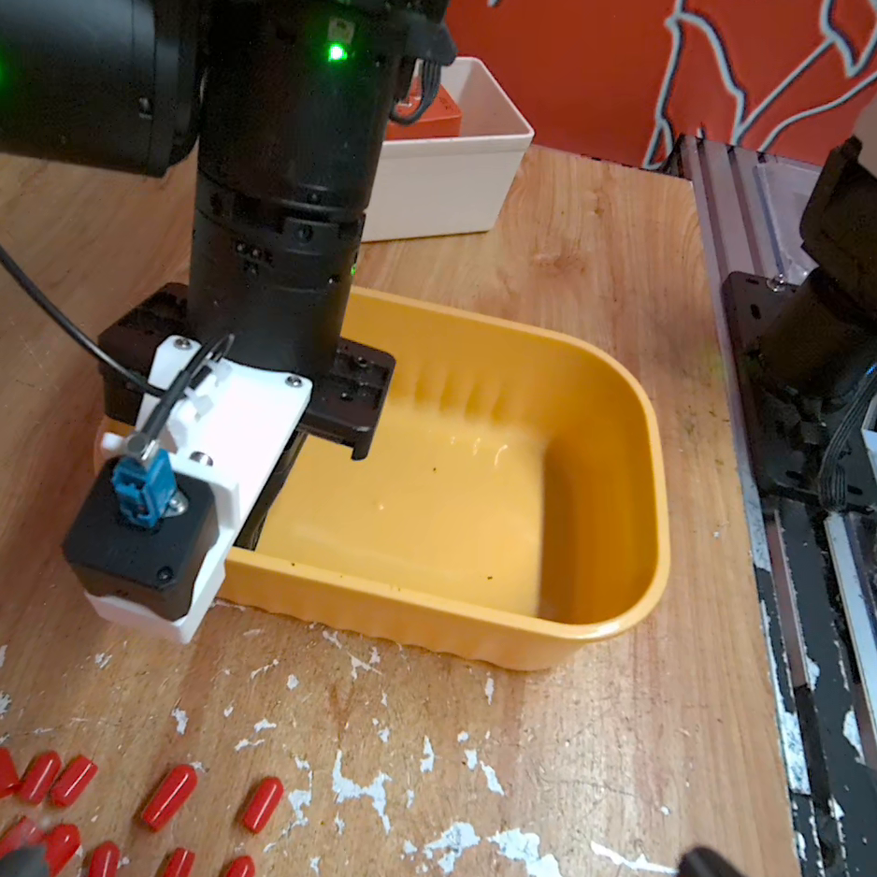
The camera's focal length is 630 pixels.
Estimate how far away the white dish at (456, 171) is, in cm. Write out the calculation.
Real size ≈ 13.3 cm
Opposite edges: (416, 237), (489, 72)
Size in the image = sqrt((489 - 416)^2 + (237 - 72)^2) = 180 px
Distance = focal length * real size / size in the image = 630 * 13.3 / 180 = 46.5 cm
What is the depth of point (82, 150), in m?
0.163
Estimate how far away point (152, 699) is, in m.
0.273
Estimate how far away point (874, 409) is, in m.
0.423
